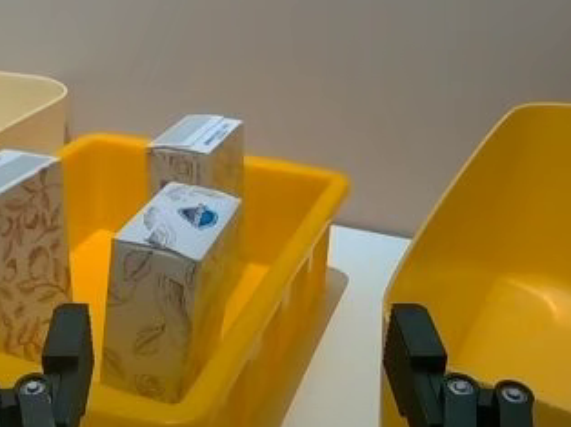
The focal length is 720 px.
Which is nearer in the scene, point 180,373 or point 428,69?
point 180,373

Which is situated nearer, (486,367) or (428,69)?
(486,367)

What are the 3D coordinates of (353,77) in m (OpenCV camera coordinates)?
(0.046, -0.093, 0.494)

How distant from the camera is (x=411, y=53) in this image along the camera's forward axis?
0.48 m

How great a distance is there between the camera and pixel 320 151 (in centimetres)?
52.2

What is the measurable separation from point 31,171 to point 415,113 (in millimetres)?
273

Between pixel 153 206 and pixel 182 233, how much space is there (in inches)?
0.94

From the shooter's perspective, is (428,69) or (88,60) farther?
(88,60)

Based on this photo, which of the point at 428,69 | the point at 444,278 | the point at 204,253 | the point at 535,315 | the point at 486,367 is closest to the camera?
the point at 204,253

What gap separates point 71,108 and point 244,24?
167 millimetres

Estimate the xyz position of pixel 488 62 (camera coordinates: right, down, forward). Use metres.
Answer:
(0.127, -0.096, 0.467)

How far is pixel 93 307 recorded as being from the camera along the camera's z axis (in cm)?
40.2

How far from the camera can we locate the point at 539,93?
467 millimetres

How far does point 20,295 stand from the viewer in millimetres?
321

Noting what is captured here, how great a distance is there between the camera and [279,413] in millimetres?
348

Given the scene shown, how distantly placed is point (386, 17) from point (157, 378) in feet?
0.97

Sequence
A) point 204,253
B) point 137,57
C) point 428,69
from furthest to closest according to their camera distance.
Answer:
point 137,57
point 428,69
point 204,253

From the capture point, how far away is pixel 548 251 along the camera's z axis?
1.491 ft

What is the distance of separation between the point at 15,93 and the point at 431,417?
0.50 metres

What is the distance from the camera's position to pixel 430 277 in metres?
0.29

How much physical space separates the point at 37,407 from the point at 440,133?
395 millimetres

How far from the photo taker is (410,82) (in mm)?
486

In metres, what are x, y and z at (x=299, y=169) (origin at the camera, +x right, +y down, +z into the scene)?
(0.007, -0.027, 0.435)
